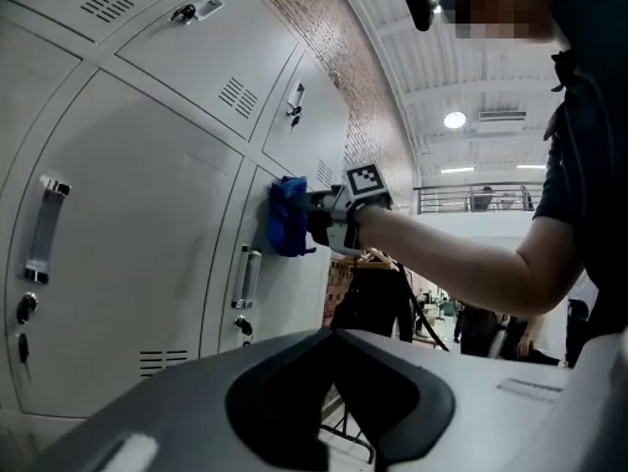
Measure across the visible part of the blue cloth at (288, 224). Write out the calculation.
True span ~ 14.8 cm
Endpoints: (283, 178), (292, 256)
Apparent span = sqrt((292 - 283)**2 + (256 - 178)**2) = 79 px
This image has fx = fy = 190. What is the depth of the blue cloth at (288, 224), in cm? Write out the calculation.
Distance = focal length * true span / apparent span = 190 * 14.8 / 79 = 35.6 cm
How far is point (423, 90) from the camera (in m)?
3.330
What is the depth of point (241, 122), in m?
0.279
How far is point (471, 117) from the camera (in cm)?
340.8
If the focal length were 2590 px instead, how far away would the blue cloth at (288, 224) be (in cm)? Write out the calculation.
Distance = focal length * true span / apparent span = 2590 * 14.8 / 79 = 485.2 cm
